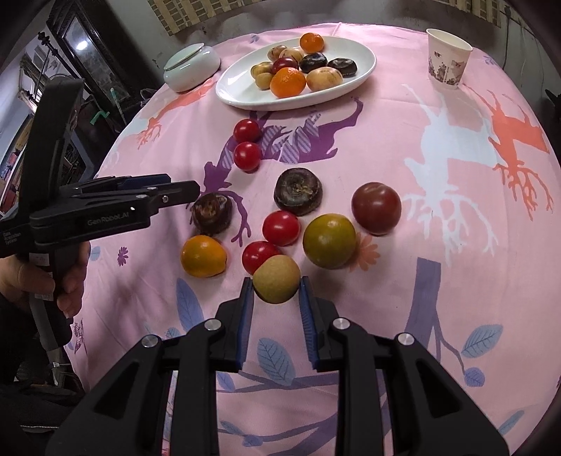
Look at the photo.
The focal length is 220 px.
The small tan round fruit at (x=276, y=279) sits 0.110 m from the camera.
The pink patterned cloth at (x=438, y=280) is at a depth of 0.133 m.
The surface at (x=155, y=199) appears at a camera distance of 0.132 m.
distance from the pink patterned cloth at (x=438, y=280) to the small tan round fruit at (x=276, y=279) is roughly 0.131 m
